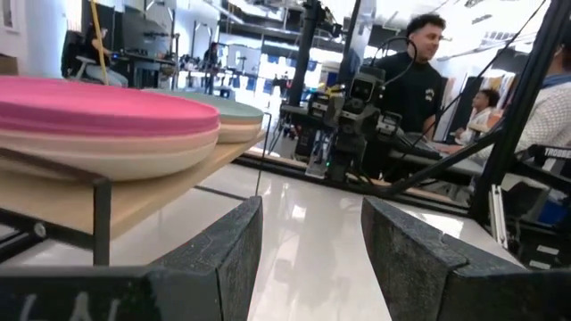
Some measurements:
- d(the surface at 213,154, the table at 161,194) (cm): 13
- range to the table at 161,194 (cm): 22
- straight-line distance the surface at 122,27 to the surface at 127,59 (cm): 39
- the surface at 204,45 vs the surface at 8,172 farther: surface at 204,45
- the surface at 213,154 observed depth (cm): 35
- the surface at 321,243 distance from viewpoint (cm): 49
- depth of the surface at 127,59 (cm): 375
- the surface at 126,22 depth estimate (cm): 364
